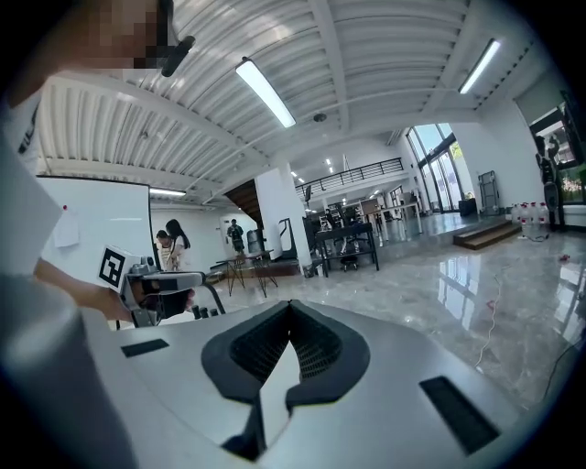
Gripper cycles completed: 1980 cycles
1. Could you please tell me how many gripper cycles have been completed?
1980 cycles
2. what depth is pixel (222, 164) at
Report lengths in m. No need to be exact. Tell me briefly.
Approximately 3.0m.
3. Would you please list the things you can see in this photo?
I can see a gripper, people, tables, ceiling lights, a whiteboard-like panel, wooden steps, large bottles, a railing and tall windows.
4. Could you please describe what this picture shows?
A wide-angle view from a gripper shows a bright, white-walled indoor space with a shiny tiled floor, a few people, tables and a raised level behind a railing.
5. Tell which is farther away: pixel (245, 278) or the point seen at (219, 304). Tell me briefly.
Pixel (245, 278).
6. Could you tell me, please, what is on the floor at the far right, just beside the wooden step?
A group of large clear bottles
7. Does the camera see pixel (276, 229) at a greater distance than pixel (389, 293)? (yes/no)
yes
